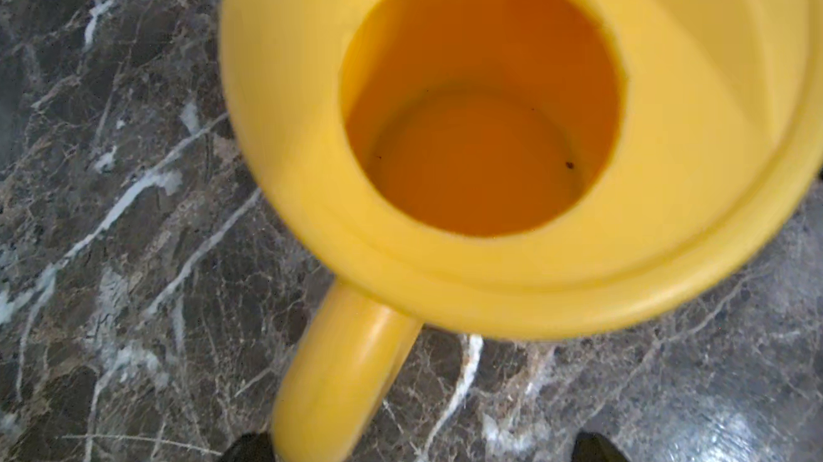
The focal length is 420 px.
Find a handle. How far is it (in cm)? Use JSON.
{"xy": [356, 341], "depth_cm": 6.7}
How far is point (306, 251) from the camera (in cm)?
17.9
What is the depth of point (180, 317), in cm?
17.7
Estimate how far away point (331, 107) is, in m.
0.062
